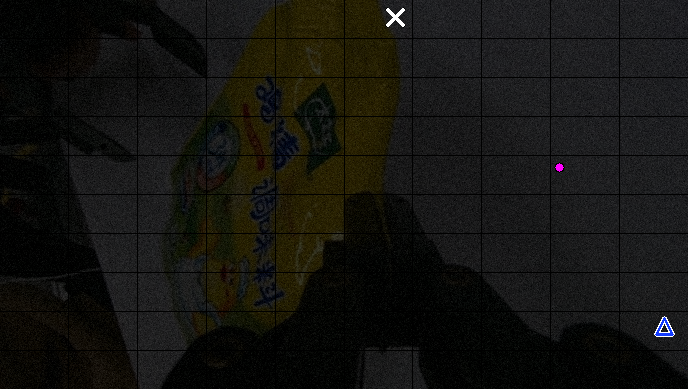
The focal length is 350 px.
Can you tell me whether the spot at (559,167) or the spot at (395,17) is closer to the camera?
The spot at (559,167)

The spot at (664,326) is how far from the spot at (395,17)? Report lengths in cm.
22.3 centimetres

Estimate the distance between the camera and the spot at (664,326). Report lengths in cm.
15.6 centimetres

